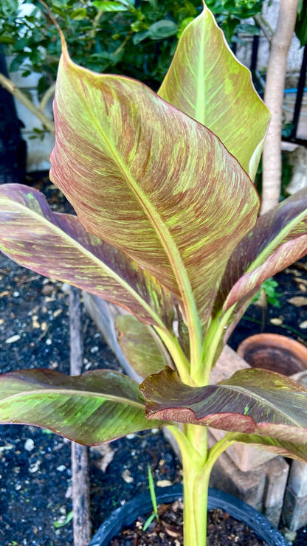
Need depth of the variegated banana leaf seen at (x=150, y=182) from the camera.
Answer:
74.7 cm
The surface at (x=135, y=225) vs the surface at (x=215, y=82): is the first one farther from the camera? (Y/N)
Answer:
N
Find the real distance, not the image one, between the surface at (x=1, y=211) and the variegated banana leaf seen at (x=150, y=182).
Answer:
45.0 cm
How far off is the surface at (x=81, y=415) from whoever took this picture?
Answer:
105.6 cm
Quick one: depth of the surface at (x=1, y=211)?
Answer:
108.5 cm
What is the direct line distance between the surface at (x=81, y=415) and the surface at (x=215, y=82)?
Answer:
68.6 cm
